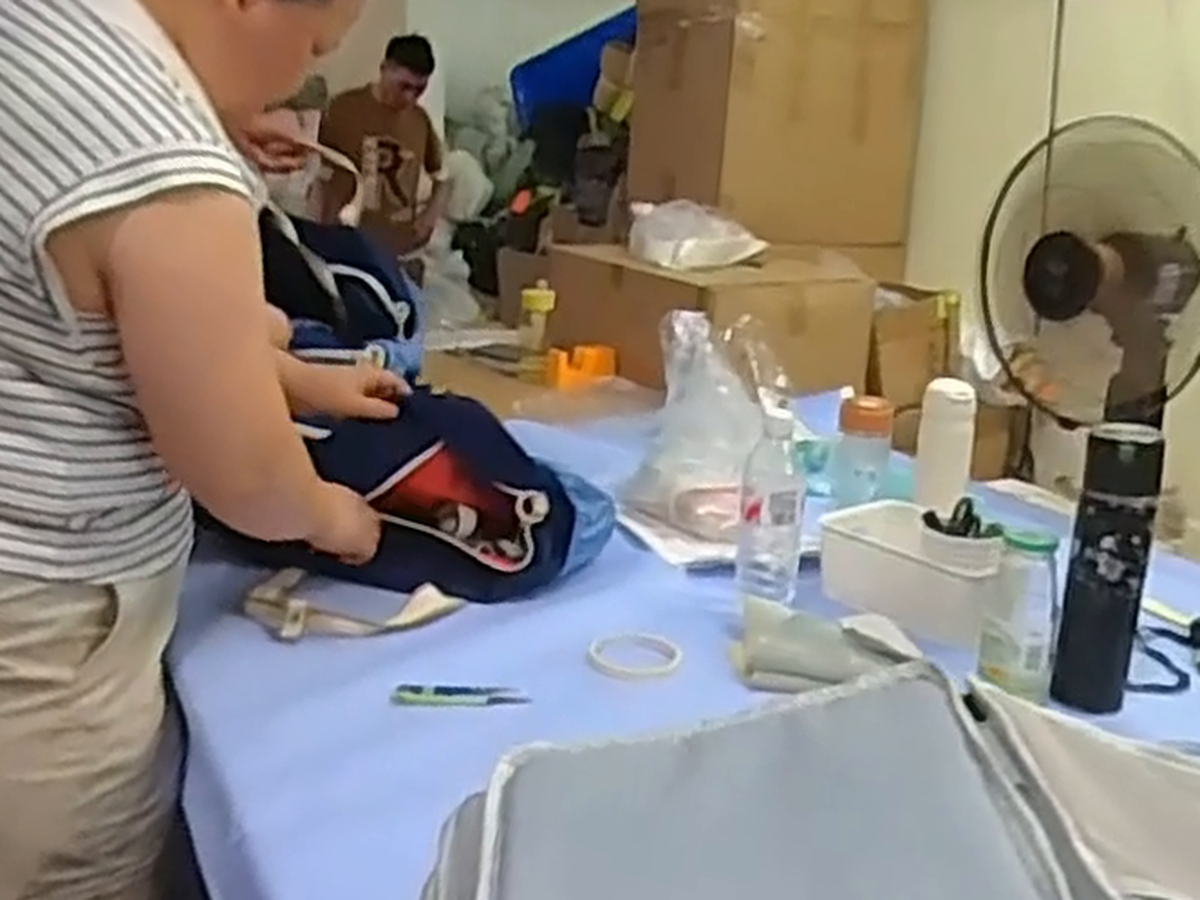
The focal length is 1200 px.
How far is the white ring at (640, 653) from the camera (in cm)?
118.5
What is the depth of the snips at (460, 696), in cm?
108.4
